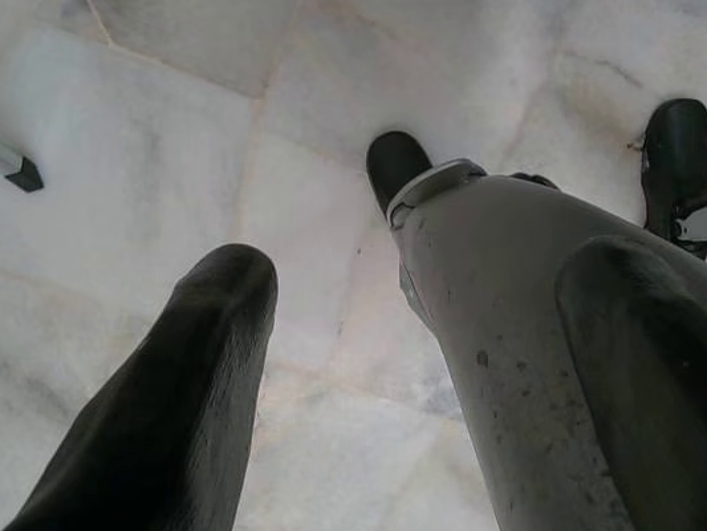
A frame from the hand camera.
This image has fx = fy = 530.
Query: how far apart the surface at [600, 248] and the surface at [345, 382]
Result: About 56.0 centimetres
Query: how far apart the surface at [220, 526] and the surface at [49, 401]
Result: About 68.8 centimetres
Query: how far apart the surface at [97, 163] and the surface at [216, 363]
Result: About 57.8 centimetres
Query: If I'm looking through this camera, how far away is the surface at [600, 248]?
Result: About 9.3 centimetres
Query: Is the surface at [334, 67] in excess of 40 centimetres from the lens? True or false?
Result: True
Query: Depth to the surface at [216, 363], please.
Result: About 6.7 centimetres
